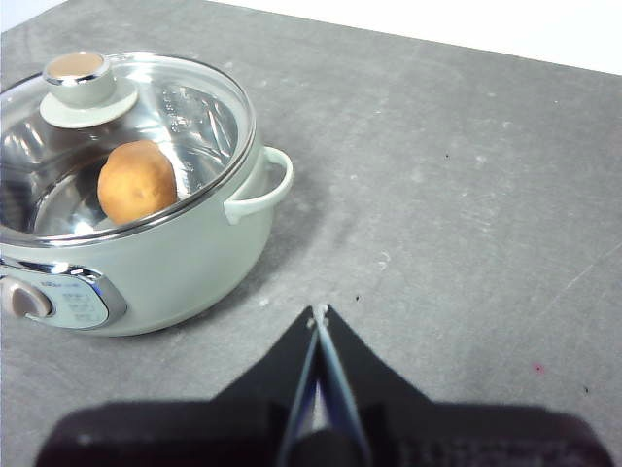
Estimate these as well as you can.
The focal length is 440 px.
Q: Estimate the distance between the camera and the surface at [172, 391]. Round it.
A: 35 cm
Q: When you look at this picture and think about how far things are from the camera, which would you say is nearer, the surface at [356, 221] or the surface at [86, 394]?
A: The surface at [86, 394]
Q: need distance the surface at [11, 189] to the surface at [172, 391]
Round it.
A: 23 cm
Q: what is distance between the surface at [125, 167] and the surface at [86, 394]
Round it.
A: 18 cm
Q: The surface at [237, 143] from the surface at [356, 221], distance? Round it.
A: 17 cm
